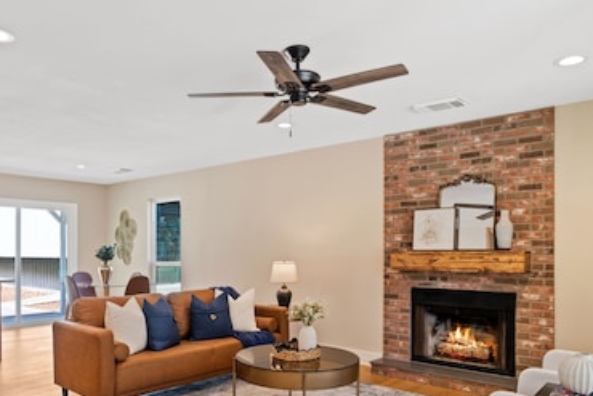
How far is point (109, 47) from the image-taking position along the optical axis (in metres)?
3.14

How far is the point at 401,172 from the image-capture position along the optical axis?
553 cm

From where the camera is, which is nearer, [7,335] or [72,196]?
[7,335]

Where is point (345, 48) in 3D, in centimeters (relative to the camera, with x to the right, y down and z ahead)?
(29, -90, 321)

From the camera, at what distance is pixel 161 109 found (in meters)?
4.48

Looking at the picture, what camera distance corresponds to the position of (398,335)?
535 centimetres

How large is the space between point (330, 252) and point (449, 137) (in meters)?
1.87

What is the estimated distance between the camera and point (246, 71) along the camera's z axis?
140 inches

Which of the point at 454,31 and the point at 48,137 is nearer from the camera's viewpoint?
the point at 454,31

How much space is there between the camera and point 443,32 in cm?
304

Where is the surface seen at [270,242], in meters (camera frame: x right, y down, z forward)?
(-0.36, 0.62, 6.67)

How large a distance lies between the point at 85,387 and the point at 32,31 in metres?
2.50

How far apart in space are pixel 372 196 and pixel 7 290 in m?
6.28

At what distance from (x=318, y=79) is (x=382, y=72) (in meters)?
0.47

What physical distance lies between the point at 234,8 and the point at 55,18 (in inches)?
39.0

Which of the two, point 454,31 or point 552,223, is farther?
point 552,223

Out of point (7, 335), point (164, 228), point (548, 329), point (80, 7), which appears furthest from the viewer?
point (164, 228)

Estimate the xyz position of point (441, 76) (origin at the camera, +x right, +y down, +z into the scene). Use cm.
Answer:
(103, -86, 377)

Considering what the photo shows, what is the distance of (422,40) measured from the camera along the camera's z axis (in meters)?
3.15

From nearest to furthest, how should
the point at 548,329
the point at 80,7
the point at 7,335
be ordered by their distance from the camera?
1. the point at 80,7
2. the point at 548,329
3. the point at 7,335

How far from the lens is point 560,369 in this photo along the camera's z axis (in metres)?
2.96

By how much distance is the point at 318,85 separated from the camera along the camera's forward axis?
3032 mm

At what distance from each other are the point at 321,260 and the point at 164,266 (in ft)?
11.1
